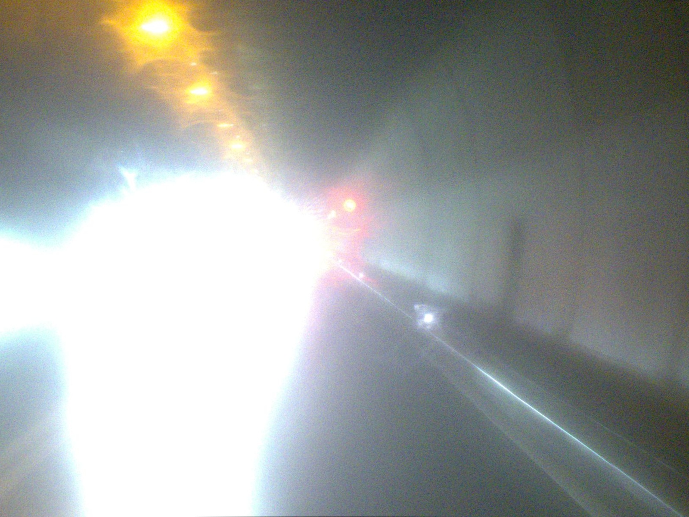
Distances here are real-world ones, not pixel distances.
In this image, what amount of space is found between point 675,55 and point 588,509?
20.0 feet

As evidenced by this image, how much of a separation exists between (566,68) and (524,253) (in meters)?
6.34

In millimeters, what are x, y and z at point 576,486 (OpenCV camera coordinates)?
(1394, 1361, 8893)

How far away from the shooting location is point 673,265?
13.2m

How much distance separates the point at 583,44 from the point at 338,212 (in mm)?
16148

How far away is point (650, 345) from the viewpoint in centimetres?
1401

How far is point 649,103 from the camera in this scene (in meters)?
14.4

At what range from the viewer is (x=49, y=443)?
34.5 feet

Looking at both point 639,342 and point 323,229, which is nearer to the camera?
point 639,342

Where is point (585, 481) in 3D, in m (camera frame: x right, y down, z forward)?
(1.43, 1.31, 8.76)

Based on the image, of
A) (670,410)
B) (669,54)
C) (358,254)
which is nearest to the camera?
(670,410)

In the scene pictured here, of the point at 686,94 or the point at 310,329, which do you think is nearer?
the point at 686,94

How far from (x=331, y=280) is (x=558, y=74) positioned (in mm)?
14988

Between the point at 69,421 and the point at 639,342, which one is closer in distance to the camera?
the point at 69,421

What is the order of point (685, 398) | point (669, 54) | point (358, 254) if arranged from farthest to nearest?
1. point (358, 254)
2. point (669, 54)
3. point (685, 398)

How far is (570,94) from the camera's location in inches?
713

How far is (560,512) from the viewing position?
845 centimetres

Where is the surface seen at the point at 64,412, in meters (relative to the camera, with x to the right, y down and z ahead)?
(-2.36, 1.29, 12.41)

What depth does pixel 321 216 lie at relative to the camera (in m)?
32.7

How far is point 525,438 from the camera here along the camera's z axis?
1117 centimetres

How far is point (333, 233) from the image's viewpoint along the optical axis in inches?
1286

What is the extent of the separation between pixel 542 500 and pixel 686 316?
4220 mm

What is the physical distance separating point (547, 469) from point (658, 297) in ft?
15.5
